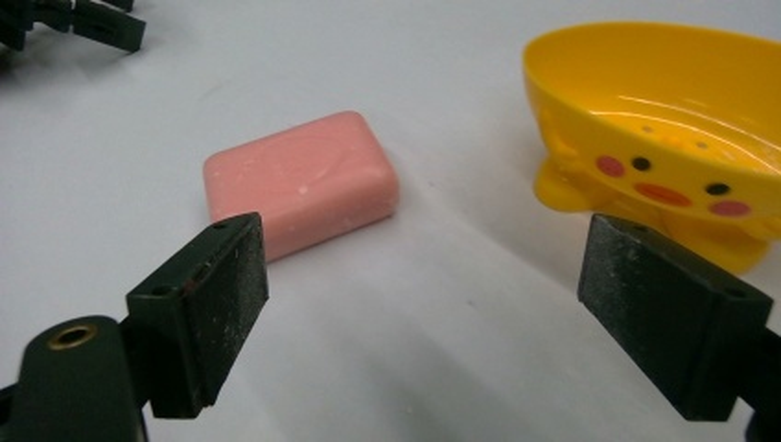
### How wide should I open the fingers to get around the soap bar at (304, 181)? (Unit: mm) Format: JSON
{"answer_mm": 75}

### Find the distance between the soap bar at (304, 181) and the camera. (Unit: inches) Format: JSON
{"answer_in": 6.4}

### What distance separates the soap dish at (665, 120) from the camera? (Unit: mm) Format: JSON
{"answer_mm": 166}

